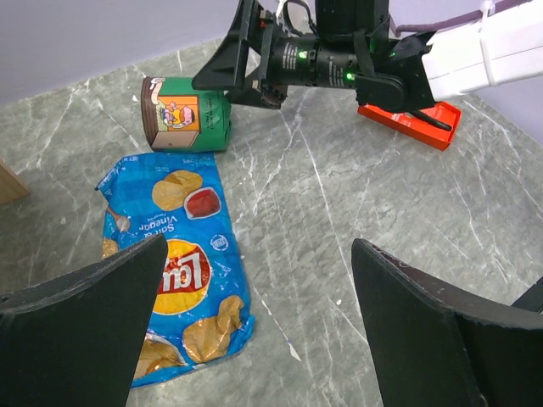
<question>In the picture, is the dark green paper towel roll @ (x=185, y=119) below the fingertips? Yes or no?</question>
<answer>No.</answer>
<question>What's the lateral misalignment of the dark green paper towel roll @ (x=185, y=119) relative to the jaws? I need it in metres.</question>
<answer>0.12 metres left.</answer>
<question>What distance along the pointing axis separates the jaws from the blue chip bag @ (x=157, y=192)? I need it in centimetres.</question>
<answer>23 centimetres.</answer>
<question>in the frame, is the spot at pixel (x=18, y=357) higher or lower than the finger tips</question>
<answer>Lower.</answer>
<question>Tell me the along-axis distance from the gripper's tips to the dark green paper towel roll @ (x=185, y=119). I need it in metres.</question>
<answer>0.30 metres.</answer>
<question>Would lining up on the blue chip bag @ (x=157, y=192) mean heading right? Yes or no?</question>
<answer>No.</answer>
